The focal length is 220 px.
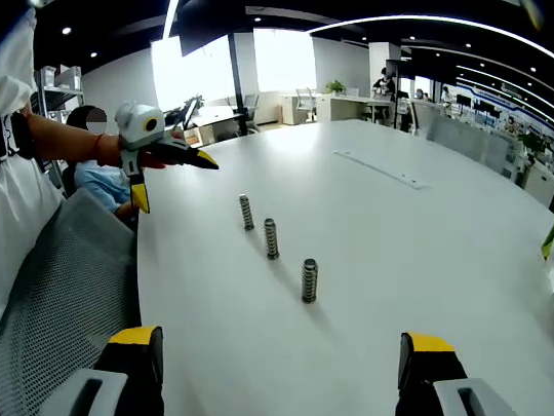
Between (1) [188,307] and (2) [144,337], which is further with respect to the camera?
(1) [188,307]

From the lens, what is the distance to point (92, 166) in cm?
76.9

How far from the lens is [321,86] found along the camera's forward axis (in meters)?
4.681

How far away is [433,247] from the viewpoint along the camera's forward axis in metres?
0.272

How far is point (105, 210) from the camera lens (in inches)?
12.36

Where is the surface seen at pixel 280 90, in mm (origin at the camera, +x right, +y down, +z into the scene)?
(85, -2647, 4410)

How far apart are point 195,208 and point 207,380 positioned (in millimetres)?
331

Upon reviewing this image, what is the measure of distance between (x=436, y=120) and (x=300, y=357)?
1.186 metres

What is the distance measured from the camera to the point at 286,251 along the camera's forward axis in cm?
29.6

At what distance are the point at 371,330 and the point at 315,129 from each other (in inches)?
35.11

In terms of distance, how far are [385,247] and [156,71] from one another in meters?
4.503

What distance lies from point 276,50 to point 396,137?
14.401ft

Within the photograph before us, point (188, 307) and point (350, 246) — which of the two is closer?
point (188, 307)

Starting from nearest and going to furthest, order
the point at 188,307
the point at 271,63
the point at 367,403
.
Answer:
the point at 367,403
the point at 188,307
the point at 271,63

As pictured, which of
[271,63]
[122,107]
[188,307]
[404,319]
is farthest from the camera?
[271,63]

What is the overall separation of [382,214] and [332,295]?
198 mm

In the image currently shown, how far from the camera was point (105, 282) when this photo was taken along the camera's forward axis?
22.6 centimetres

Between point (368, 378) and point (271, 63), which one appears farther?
point (271, 63)

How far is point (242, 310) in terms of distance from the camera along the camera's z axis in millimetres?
219

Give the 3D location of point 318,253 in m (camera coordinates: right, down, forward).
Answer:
(0.057, 0.061, 0.287)

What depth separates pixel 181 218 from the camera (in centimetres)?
39.1

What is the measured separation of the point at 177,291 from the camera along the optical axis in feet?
0.802

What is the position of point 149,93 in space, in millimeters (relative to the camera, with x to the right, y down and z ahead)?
(-2351, -2207, 3168)
